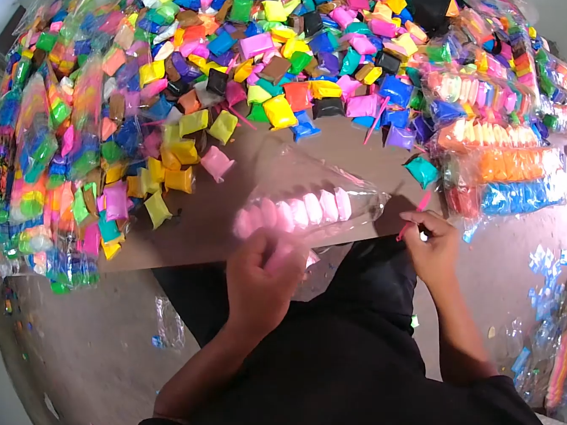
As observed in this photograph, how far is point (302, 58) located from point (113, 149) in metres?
0.420

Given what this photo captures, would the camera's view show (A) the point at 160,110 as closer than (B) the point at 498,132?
No

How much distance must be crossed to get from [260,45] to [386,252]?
0.499m

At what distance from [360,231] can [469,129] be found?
28.0cm

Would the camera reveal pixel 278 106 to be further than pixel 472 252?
No

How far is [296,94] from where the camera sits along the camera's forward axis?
1.458ft

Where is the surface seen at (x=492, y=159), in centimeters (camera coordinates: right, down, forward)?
(33.0, -8.8, 31.1)

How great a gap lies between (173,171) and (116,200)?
136 mm

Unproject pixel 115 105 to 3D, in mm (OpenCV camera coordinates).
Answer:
(-383, -230, 452)

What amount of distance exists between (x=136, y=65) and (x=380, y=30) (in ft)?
1.770

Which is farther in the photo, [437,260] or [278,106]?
[278,106]

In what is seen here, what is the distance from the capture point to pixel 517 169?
0.990 ft

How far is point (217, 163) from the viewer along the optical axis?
46.8 cm

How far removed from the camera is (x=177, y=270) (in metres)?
0.513

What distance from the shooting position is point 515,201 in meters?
0.302

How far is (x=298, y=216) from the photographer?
424 mm

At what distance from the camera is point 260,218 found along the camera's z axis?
0.428 m

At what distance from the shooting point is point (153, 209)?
0.466m

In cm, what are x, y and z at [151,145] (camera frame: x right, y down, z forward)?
(-27.4, -13.3, 47.0)

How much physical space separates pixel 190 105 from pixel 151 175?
0.534 feet

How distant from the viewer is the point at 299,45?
476 millimetres
